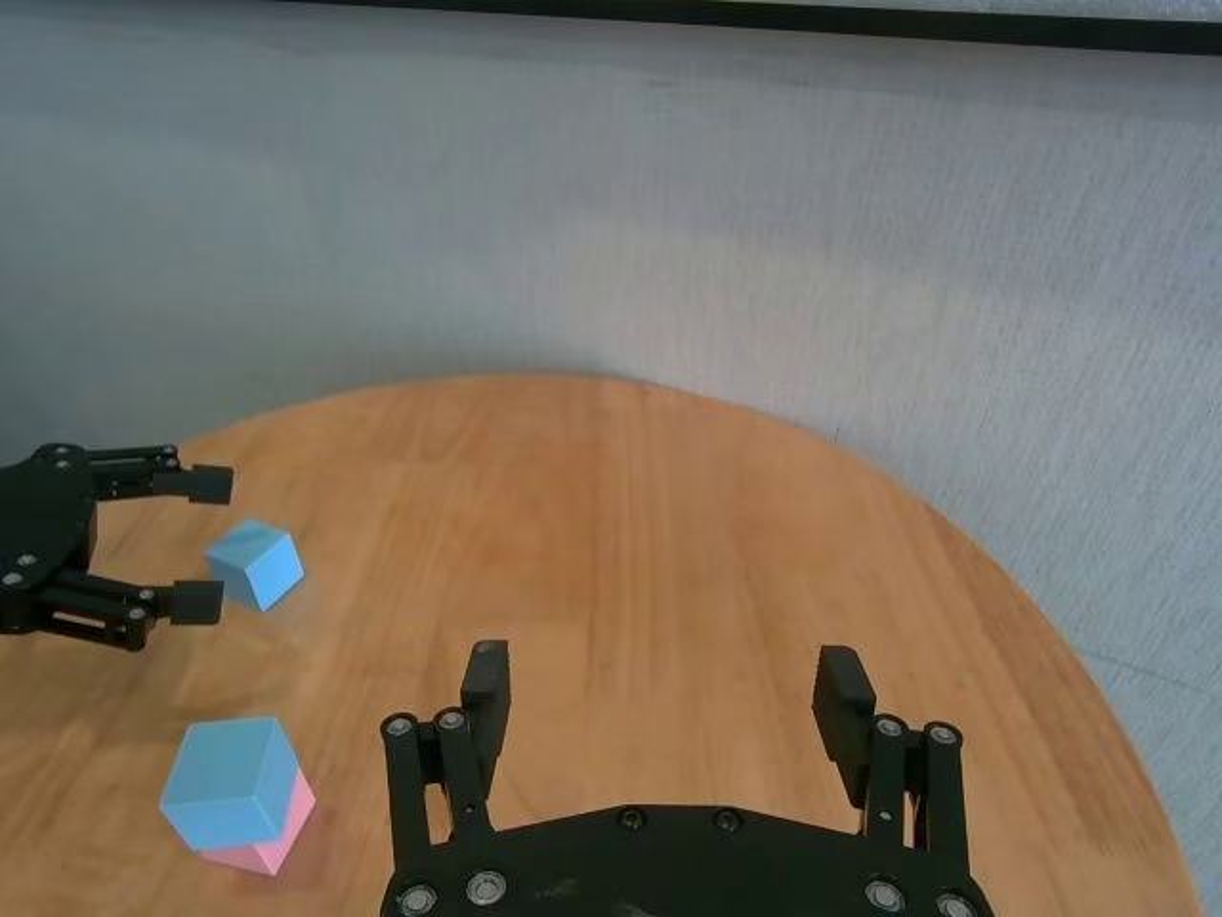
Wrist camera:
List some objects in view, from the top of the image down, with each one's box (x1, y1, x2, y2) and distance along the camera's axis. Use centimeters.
1. blue cube: [206, 520, 304, 611]; 36.8 cm
2. blue cube: [160, 716, 300, 850]; 24.1 cm
3. pink cube: [200, 770, 315, 875]; 25.9 cm

